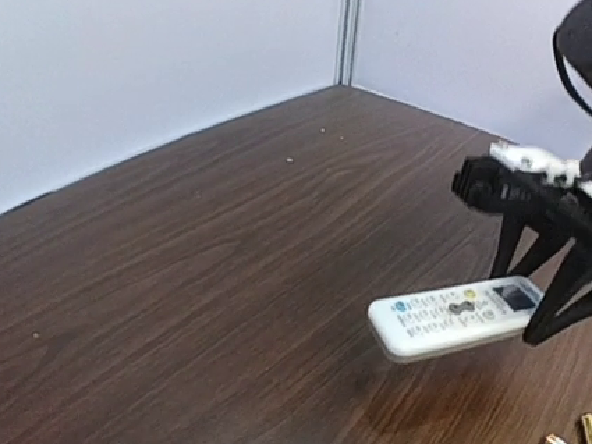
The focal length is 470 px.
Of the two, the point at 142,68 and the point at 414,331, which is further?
the point at 142,68

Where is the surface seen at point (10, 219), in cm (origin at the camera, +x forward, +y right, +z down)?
(47.9, -33.3, -0.6)

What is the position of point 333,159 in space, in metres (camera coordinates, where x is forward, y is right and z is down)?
(0.608, 0.049, -0.082)

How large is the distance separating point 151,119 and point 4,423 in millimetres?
473

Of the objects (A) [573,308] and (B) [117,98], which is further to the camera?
(B) [117,98]

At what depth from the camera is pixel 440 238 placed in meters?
0.47

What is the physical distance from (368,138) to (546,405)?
1.524ft

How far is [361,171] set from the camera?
0.58m

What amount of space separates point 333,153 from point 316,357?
1.136ft

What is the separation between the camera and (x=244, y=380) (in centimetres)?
31.8

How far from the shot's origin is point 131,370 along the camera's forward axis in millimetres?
319

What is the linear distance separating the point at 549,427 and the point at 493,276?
121 millimetres

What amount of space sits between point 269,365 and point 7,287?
264 millimetres

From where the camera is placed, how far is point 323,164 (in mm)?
594

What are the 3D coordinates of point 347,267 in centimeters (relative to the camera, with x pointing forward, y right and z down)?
(42.4, 4.7, 4.2)

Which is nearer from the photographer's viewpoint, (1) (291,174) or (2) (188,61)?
(1) (291,174)

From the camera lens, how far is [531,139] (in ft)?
2.40

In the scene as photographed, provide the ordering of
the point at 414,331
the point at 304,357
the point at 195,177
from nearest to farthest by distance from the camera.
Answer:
the point at 414,331 < the point at 304,357 < the point at 195,177

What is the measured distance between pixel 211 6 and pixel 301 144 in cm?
25.2

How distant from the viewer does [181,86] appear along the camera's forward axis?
664 millimetres

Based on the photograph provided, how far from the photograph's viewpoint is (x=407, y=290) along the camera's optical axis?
1.317 feet

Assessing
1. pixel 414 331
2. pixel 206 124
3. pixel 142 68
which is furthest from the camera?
pixel 206 124

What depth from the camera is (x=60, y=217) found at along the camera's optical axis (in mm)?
483
